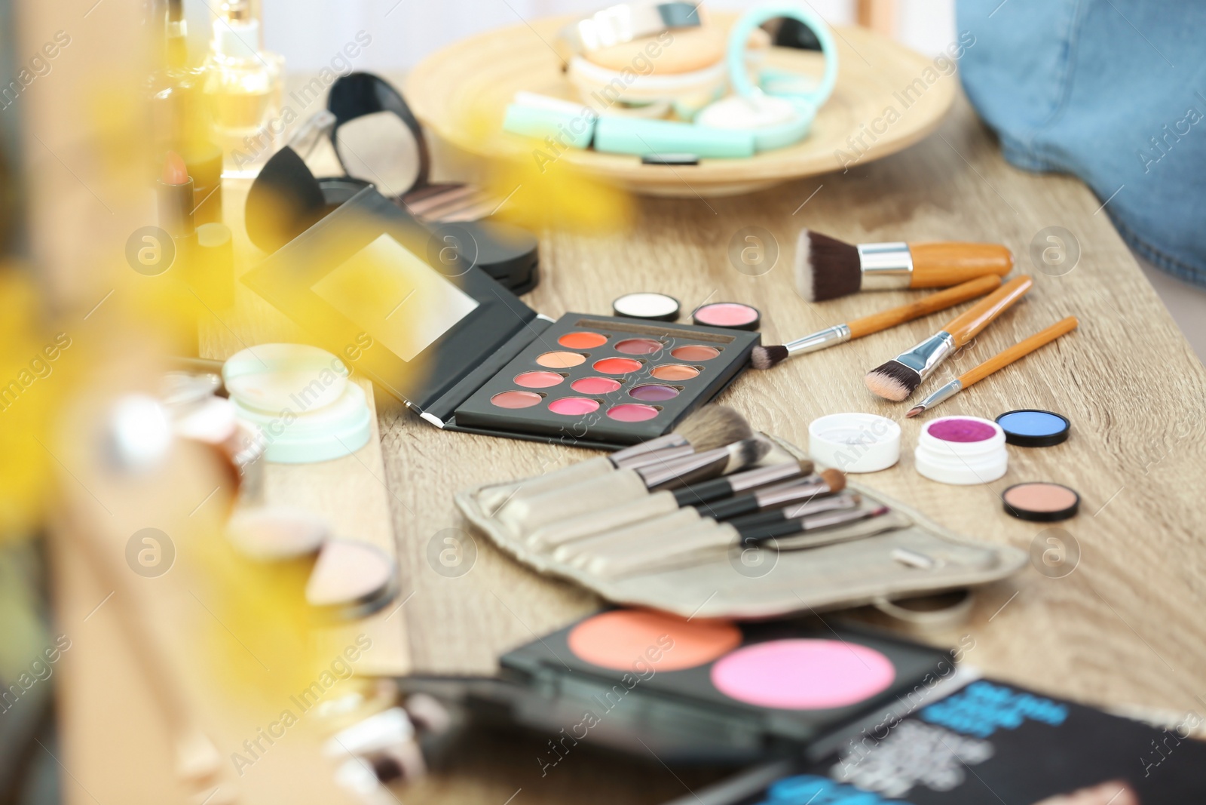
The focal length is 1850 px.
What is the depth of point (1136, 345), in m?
0.861
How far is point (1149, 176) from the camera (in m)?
1.018
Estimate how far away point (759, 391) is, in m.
0.824
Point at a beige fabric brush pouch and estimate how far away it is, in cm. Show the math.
Pixel: (745, 573)
Edge pixels: (461, 509), (1020, 567)
Size in the image = √((1020 − 461)² + (567 − 509)²) = 562 px
Real size ≈ 20.0 cm
Depth = focal length × real size ÷ size in the image = 1850 × 20.0 ÷ 562 = 65.8 cm
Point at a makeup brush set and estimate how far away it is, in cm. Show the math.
Pixel: (726, 526)
Edge pixels: (456, 502), (1020, 555)
Size in the image = √((1020 − 456)² + (555 − 502)²) = 566 px
Real size ≈ 20.8 cm
Depth = focal length × real size ÷ size in the image = 1850 × 20.8 ÷ 566 = 68.0 cm
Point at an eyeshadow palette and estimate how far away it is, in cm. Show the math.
Pixel: (485, 336)
Edge pixels: (257, 267), (705, 400)
Size in the image = √((705 − 257)² + (400 − 267)²) = 467 px
Real size ≈ 20.7 cm
Depth = focal length × real size ÷ size in the image = 1850 × 20.7 ÷ 467 = 82.0 cm
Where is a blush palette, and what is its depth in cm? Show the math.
Pixel: (730, 671)
Edge pixels: (506, 657), (947, 675)
Size in the image = √((947 − 506)² + (675 − 657)²) = 441 px
Real size ≈ 14.4 cm
Depth = focal length × real size ÷ size in the image = 1850 × 14.4 ÷ 441 = 60.4 cm
